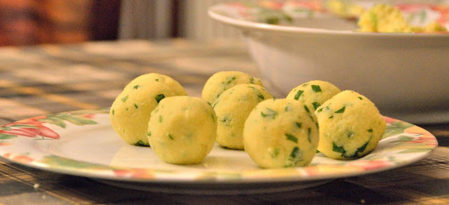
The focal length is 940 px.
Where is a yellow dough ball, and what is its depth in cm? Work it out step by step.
Pixel: (280, 134)
Opposite edges: (243, 130), (318, 138)
Span in the image = sqrt((318 - 243)**2 + (138 - 130)**2) = 75 px
Real span ~ 4.2 cm
Depth = focal length * real span / span in the image = 940 * 4.2 / 75 = 52.6 cm
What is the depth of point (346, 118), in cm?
56.5
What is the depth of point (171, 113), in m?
0.54
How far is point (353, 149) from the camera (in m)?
0.56
